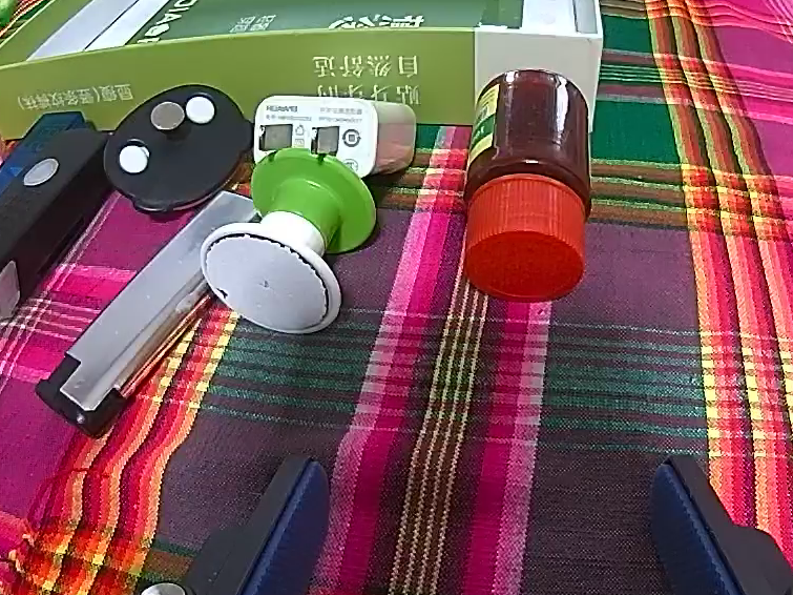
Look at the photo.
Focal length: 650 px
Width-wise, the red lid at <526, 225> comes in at 25 mm.
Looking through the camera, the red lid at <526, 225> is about 135 mm away.
